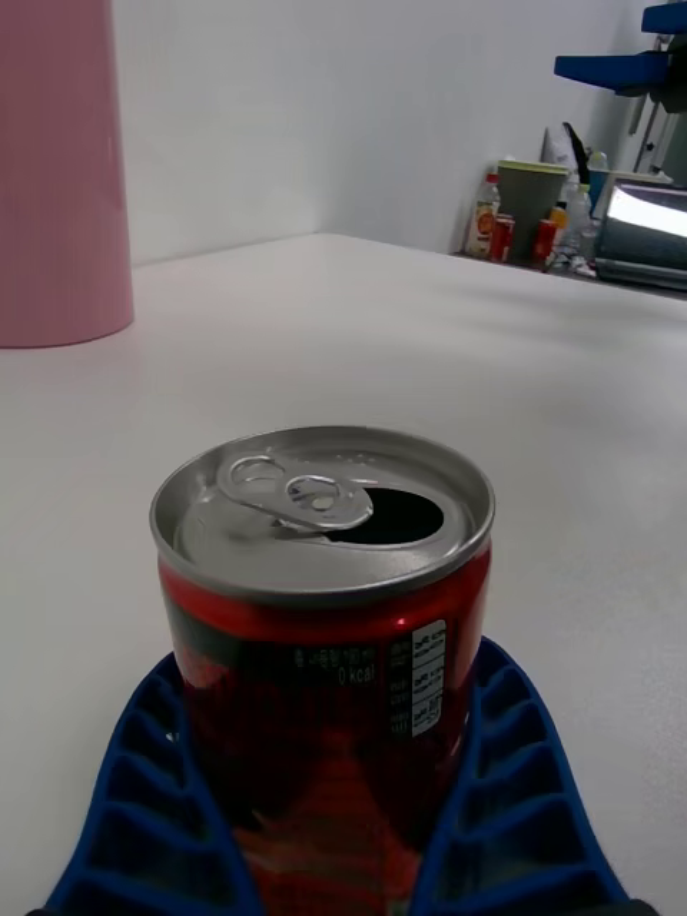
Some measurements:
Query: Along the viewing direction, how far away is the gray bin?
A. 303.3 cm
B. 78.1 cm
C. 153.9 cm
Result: C. 153.9 cm
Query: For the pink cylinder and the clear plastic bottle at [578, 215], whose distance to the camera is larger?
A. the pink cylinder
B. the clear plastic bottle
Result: B. the clear plastic bottle
